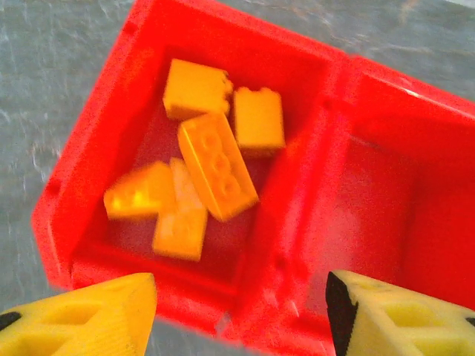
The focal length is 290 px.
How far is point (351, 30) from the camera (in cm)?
26.1
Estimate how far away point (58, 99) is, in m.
0.220
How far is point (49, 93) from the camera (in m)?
0.220
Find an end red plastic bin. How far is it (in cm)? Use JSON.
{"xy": [89, 148], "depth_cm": 14.4}
